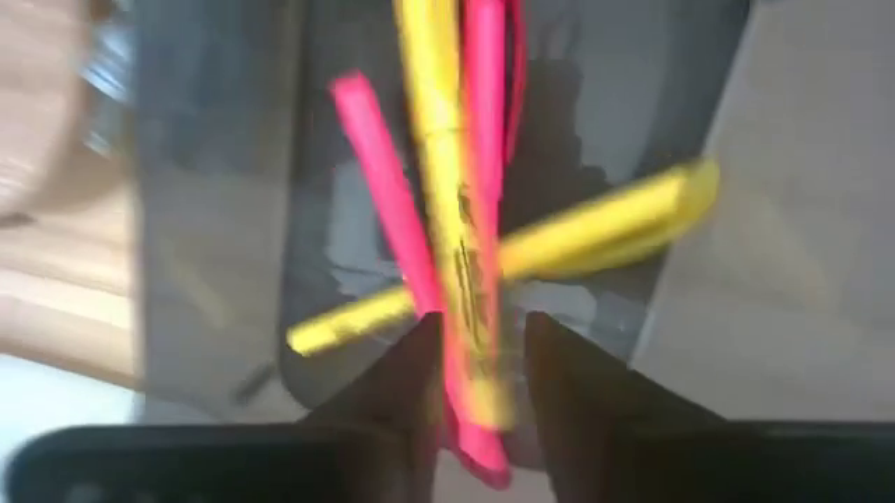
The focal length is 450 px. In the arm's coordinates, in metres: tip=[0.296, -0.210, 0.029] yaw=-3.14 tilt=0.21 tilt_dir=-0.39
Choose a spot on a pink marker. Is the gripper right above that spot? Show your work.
Pink marker: at (480, 445)
Spot straight below the gripper: (493, 305)
Error right in the image ≈ -0.002 m
Error up in the image ≈ -0.042 m
Image right, in the arm's axes = (cos(yaw), sin(yaw)) = (cos(-3.14), sin(-3.14)) = (-1.000, -0.002)
Image up, in the arm's axes = (-sin(yaw), cos(yaw)) = (0.002, -1.000)
Move = error right × image right + error up × image up = -0.002 × (-1.000, -0.002) + (-0.042) × (0.002, -1.000) = (0.002, 0.042) m
New position = tip + move = (0.296, -0.210) + (0.002, 0.042) = (0.298, -0.168) m
Distance to move = √(0.002² + 0.042²) = 0.042 m
Lined up (within 0.02 m)? 0.042 ≥ 0.02, so no
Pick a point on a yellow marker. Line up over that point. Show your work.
Yellow marker: at (421, 32)
Spot straight below the gripper: (493, 305)
Error right in the image ≈ -0.023 m
Error up in the image ≈ 0.072 m
Image right, in the arm's axes = (cos(yaw), sin(yaw)) = (cos(-3.14), sin(-3.14)) = (-1.000, -0.002)
Image up, in the arm's axes = (-sin(yaw), cos(yaw)) = (0.002, -1.000)
Move = error right × image right + error up × image up = -0.023 × (-1.000, -0.002) + 0.072 × (0.002, -1.000) = (0.023, -0.072) m
New position = tip + move = (0.296, -0.210) + (0.023, -0.072) = (0.319, -0.282) m
Distance to move = √(0.023² + (-0.072)²) = 0.076 m
Lined up already (within 0.02 m)? 0.076 ≥ 0.02, so no
